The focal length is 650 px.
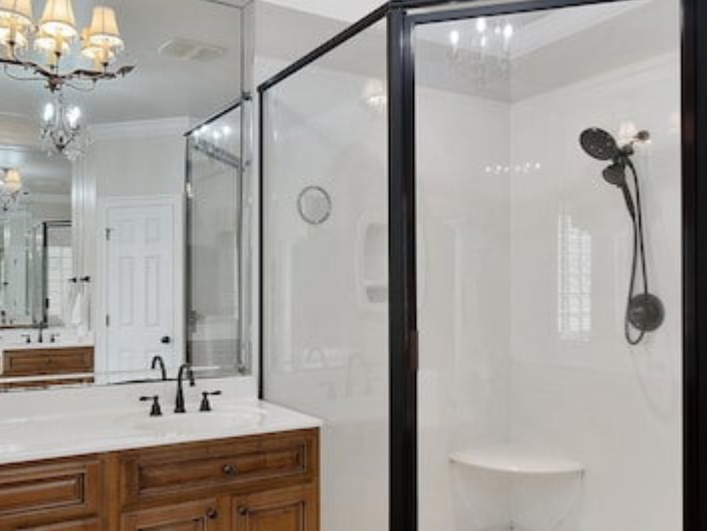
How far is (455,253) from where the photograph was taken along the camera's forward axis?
9.31 feet

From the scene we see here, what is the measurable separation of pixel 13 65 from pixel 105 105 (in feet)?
1.20

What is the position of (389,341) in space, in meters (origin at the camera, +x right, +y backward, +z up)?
(0.12, -2.24, -0.26)

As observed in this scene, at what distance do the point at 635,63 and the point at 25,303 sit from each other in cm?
246

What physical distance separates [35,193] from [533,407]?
7.78 ft

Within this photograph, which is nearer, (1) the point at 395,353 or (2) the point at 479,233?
(1) the point at 395,353

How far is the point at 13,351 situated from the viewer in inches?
91.8

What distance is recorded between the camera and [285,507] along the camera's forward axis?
236 cm

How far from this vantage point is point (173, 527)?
2.09 metres

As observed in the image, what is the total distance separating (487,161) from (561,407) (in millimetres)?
1177

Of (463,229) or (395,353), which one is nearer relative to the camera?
(395,353)

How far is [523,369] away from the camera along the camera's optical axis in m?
3.14

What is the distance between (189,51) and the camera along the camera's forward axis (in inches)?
110

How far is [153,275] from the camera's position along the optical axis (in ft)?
8.82

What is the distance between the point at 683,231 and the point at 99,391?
2104 mm

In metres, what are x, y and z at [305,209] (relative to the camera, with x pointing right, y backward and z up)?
(-0.21, -2.77, 0.24)

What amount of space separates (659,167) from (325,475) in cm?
182

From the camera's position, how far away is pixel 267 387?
2882 millimetres

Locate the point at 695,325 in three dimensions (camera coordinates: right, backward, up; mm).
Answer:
(958, -1948, -173)

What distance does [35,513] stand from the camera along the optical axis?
6.02 feet

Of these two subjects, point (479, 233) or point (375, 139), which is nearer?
point (375, 139)
